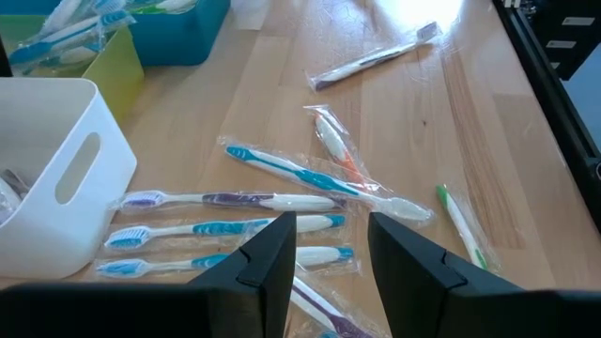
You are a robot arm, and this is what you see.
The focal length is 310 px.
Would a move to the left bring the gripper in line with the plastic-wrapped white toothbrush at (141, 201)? yep
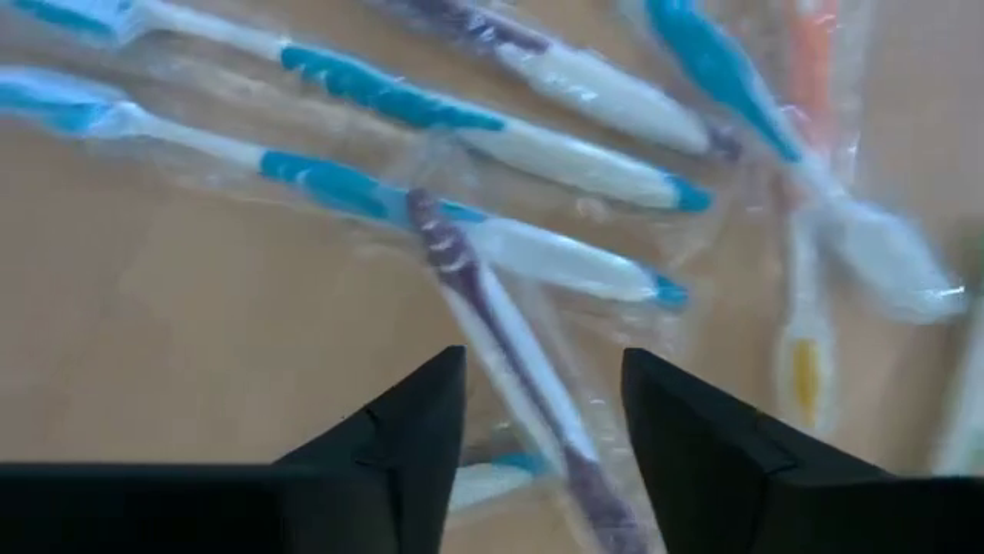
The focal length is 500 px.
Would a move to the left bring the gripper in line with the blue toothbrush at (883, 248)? nope
